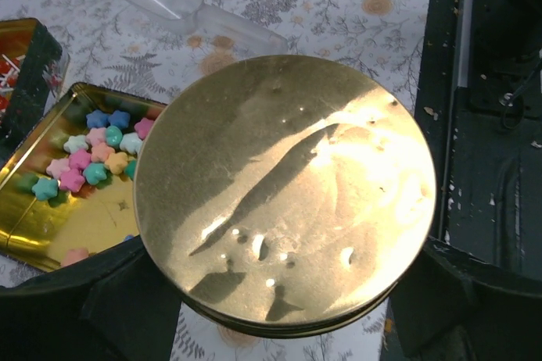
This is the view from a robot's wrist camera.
I'm curious how wide the round gold lid @ 285,181 is.
A. 3.1 in B. 17.3 in C. 9.8 in D. 5.5 in
Answer:
A
The round gold lid @ 285,181 from the square gold tin @ 22,226, distance?
A. 13.8 in B. 9.5 in C. 29.1 in D. 20.0 in
Answer:
A
What's the range from the camera to the round gold lid @ 285,181?
A. 7.1 in B. 3.5 in
Answer:
B
